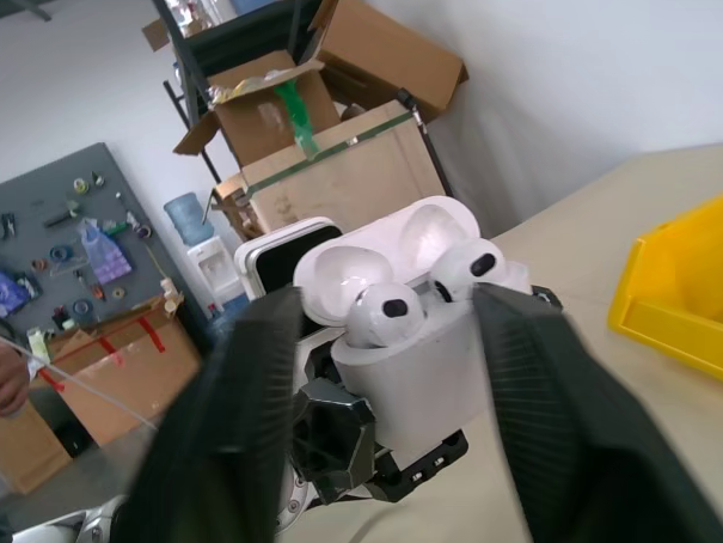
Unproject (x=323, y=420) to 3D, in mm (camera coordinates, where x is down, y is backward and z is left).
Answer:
(37, -118, 10)

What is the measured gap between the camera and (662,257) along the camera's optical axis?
1.166 ft

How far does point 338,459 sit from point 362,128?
1033 mm

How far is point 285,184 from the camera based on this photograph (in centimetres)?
104.7

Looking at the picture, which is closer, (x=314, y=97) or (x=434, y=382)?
(x=434, y=382)

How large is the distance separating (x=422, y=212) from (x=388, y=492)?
10.5 cm

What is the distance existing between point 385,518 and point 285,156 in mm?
829

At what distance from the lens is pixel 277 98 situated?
3.373ft

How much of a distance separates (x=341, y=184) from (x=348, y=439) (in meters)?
0.999

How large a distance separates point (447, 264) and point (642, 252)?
0.963 feet

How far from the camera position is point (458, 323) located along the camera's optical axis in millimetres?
103

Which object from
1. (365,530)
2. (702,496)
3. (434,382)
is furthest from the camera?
(365,530)

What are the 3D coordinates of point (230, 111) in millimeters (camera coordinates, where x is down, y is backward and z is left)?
(-337, -1007, 278)

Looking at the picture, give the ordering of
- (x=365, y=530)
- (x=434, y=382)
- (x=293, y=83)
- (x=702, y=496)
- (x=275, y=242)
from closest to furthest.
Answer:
(x=702, y=496), (x=434, y=382), (x=275, y=242), (x=365, y=530), (x=293, y=83)

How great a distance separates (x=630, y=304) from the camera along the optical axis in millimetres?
346

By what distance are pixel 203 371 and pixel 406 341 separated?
48 mm

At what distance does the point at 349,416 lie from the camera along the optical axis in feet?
0.366

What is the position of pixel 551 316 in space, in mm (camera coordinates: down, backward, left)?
(7, -75, -30)

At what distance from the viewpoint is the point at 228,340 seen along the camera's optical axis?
0.076 metres

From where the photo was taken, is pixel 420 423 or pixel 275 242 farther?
pixel 275 242

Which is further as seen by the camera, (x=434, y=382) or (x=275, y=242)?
(x=275, y=242)

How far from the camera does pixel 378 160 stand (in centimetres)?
110.0

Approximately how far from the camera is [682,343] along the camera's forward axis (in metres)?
0.299
